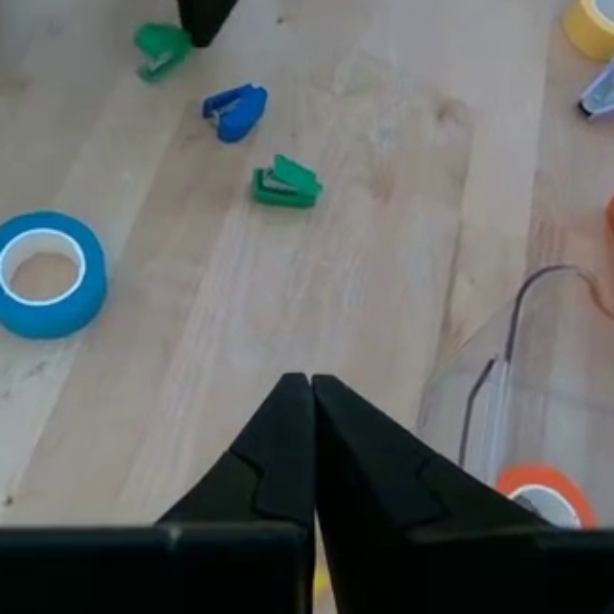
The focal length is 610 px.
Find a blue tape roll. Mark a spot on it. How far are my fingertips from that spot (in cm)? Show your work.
Where the fingertips would meet: at (306, 395), depth ~ 11.0 cm
Blue tape roll: at (42, 232), depth ~ 31.0 cm
Forward = object depth - fingertip depth = 31.0 - 11.0 = 20.0 cm
Right of the fingertips ~ -11.6 cm
Down from the fingertips ~ -4.8 cm
Total distance = sqrt(forward**2 + right**2 + down**2) = sqrt(20.0**2 + (-11.6)**2 + (-4.8)**2) = 23.6 cm
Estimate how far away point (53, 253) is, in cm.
32.0
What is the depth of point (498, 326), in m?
0.362
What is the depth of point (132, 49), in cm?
39.6
